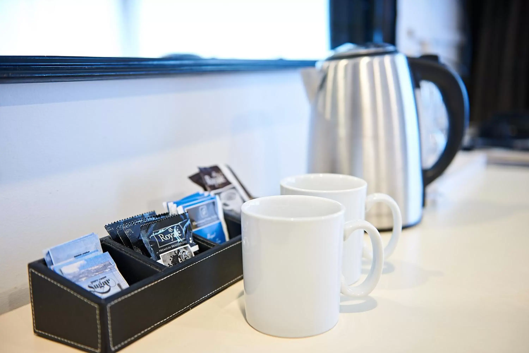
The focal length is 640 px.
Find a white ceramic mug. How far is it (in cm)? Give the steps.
Position in the image: (298, 263)
Endpoints: (291, 336), (304, 196)
Size in the image = sqrt((304 - 291)^2 + (336 - 196)^2) = 141 px
Actual size ≈ 10.8 cm
Distance = focal length * actual size / size in the image = 640 * 10.8 / 141 = 49.0 cm
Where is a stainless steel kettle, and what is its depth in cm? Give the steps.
Position in the image: (381, 123)
Endpoints: (347, 44), (419, 220)
Size in the image = sqrt((419 - 347)^2 + (220 - 44)^2) = 190 px
Actual size ≈ 20.6 cm
Distance = focal length * actual size / size in the image = 640 * 20.6 / 190 = 69.4 cm
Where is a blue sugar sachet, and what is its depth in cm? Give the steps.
Position in the image: (96, 275)
Endpoints: (63, 266), (128, 284)
Size in the image = sqrt((128 - 63)^2 + (284 - 266)^2) = 67 px
Actual size ≈ 5.3 cm
Distance = focal length * actual size / size in the image = 640 * 5.3 / 67 = 50.6 cm
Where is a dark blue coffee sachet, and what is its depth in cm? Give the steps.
Position in the image: (169, 239)
Endpoints: (139, 232), (198, 246)
Size in the image = sqrt((198 - 139)^2 + (246 - 232)^2) = 61 px
Actual size ≈ 5.1 cm
Distance = focal length * actual size / size in the image = 640 * 5.1 / 61 = 53.5 cm
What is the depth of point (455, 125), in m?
0.73
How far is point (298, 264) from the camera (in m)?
0.48
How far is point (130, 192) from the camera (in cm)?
64.2
